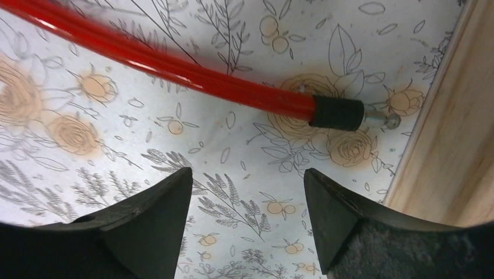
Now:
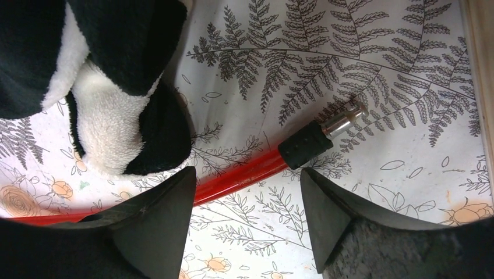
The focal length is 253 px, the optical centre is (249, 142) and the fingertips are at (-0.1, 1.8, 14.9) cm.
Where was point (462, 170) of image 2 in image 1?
[426, 44]
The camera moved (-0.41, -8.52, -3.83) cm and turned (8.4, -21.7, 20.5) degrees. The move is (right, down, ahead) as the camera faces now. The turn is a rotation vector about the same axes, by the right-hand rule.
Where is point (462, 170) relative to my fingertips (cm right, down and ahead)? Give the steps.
Match in image 1: (426, 44)
Lens distortion: small
Corrected for the turn = (426, 44) rotated by (-8.4, 21.7, -20.5) degrees = (537, -38)
Disparity in y = -38 − 170 = -208 px
Pixels from centre = -38 − 142 = -180 px
Depth = (focal length × move down − pixels from centre × move ahead) ÷ disparity = (253 × (-8.52) − (-180) × (-3.83)) ÷ (-208) = (-2155.56 − 689.4) ÷ (-208) = -2844.96 ÷ (-208) = 13.7 cm
Right of the camera ≈ 11.7 cm
Down from the camera ≈ 1.6 cm
From the fingertips = (right, down, depth) − fingertips = (11.7, 1.6, 13.7) − (-0.1, 1.8, 14.9) = (11.8, -0.2, -1.2) cm
Between the fingers? no
